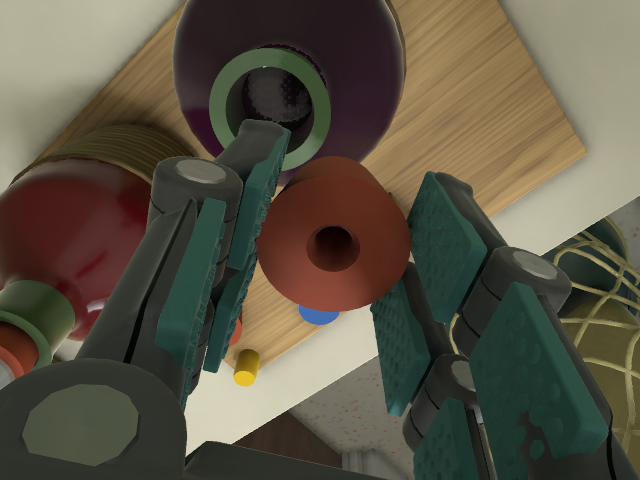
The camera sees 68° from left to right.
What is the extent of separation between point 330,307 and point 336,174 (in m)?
0.04

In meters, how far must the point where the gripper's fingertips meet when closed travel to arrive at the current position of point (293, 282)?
0.02

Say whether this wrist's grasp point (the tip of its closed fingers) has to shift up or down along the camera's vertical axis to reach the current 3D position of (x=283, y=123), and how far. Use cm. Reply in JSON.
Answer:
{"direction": "up", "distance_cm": 6.5}

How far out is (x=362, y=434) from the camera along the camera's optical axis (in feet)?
5.80

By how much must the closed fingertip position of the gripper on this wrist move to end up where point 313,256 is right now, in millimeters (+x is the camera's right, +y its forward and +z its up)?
(-6, 7, -1)

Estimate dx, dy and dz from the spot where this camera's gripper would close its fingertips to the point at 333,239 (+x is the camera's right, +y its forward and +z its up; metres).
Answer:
(0.001, 0.021, 0.004)

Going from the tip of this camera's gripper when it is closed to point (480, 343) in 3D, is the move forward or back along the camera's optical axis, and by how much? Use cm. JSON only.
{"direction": "back", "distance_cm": 3.8}

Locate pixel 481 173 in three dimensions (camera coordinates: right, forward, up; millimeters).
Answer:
(159, 466, 65)

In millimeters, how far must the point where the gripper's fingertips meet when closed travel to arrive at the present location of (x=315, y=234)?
9

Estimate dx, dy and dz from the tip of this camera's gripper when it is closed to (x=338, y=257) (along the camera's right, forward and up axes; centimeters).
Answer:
(0.2, 1.0, -0.1)

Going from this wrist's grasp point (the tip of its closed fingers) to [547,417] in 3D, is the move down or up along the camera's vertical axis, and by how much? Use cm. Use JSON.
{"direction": "down", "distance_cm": 2.0}

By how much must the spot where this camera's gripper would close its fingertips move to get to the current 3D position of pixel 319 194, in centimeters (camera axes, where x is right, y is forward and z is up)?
(-0.4, -0.4, 1.6)

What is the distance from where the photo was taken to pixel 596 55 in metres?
0.43

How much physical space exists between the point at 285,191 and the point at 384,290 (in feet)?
0.14

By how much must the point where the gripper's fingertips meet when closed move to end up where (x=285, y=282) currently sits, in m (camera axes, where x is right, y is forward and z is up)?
(-0.014, 0.009, -0.008)

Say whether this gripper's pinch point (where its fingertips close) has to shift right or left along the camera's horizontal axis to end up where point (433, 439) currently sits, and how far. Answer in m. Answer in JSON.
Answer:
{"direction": "right", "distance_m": 0.020}

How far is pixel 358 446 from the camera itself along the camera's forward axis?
1.80 metres

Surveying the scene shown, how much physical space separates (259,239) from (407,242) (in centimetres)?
4.1

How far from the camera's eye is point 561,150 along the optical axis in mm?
454

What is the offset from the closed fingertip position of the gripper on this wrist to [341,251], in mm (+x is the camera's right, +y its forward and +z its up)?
(3, 13, 1)
